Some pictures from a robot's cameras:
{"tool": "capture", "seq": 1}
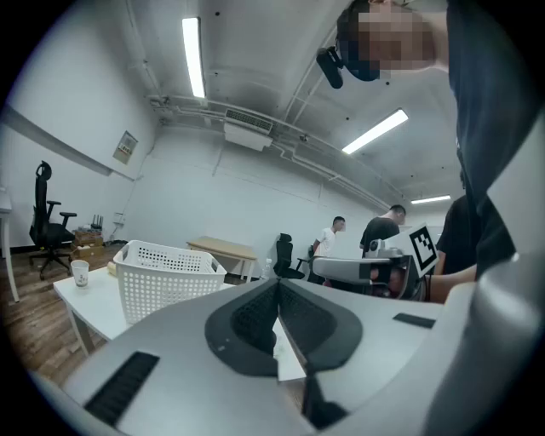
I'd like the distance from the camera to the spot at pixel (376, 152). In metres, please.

About 2.60 metres.

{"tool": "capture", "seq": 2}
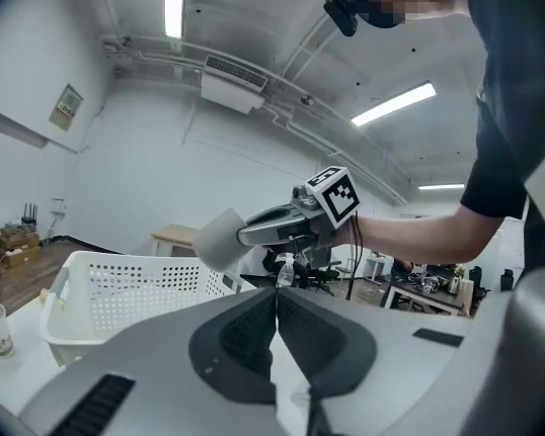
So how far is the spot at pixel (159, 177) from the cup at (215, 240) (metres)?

About 2.57 metres.

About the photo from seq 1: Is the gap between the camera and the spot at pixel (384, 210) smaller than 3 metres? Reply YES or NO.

NO.

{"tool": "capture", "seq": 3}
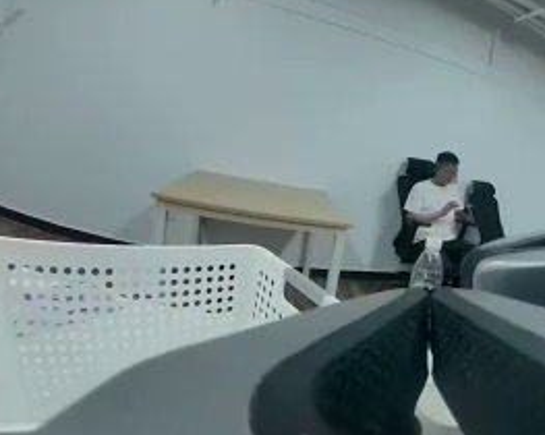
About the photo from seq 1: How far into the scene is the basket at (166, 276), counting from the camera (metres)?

About 0.28 metres.

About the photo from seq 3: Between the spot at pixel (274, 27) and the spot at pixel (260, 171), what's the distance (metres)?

About 1.15 metres.

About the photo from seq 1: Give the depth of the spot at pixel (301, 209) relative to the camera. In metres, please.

About 3.09 metres.

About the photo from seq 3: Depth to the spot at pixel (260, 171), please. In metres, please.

About 2.61 metres.

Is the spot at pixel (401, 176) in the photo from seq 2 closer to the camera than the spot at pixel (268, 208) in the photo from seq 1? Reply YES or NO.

NO.

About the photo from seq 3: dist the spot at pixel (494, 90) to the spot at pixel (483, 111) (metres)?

About 0.27 metres.

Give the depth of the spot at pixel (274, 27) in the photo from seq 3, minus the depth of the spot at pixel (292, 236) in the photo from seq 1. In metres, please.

-0.70 metres.

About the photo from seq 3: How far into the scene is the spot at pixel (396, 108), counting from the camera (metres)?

About 2.44 metres.

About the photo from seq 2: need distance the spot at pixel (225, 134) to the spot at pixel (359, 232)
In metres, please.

About 2.78 metres.

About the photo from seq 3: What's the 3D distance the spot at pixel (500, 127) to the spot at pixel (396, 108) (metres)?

About 1.20 metres.

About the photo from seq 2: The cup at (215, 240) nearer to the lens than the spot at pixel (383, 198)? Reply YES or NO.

YES.

